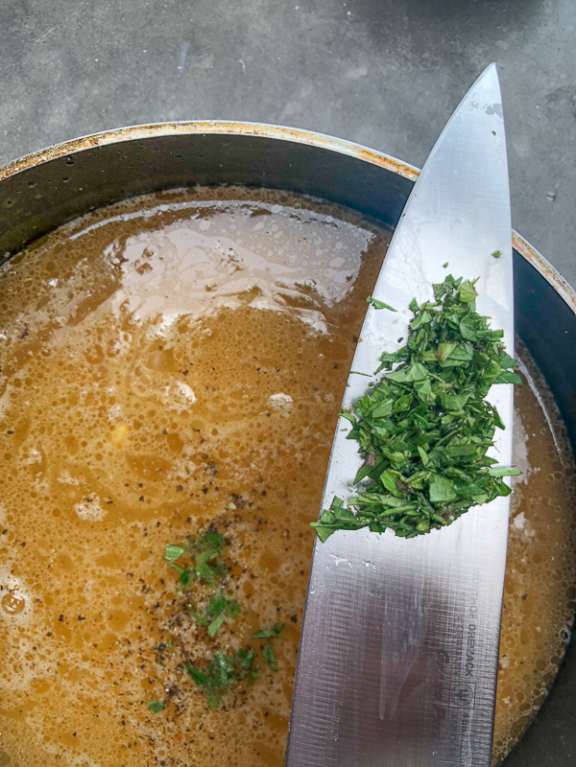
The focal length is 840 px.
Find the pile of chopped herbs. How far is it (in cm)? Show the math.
Pixel: (429, 423)
Edge pixels: (391, 528), (475, 281)
Span in pixels = √((475 − 391)² + (528 − 281)²) = 261 px
Physical span ≈ 6.2 cm
Distance = focal length × physical span / span in pixels = 840 × 6.2 / 261 = 20.0 cm
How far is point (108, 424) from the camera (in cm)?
24.9
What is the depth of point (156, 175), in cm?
24.9
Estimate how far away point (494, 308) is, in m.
0.219
